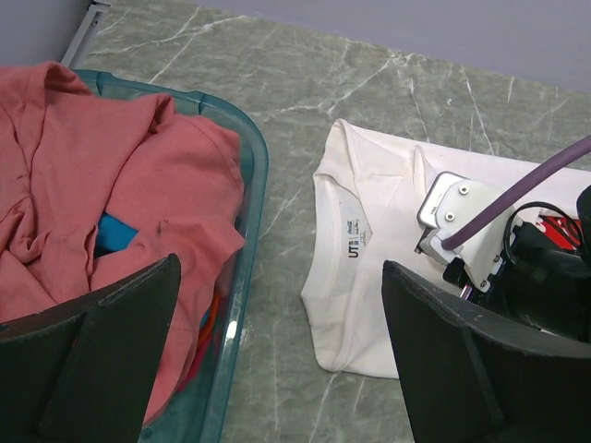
<question>The teal basket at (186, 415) sideways from the fingers: how far?</question>
<answer>3.4 inches left, roughly.</answer>
<question>I need the distance between the fingertips and the cloth at (374, 177).</question>
<answer>approx 12.6 inches</answer>
